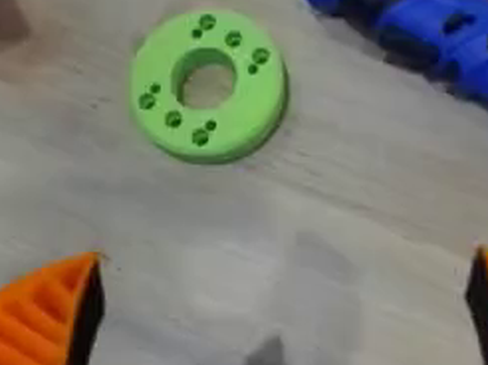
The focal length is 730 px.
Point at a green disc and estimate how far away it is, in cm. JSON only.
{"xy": [217, 133], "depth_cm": 40.1}
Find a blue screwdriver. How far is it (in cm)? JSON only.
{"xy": [455, 34], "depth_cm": 37.7}
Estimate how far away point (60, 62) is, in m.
0.445
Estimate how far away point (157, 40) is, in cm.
41.8
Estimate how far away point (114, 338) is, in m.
0.405
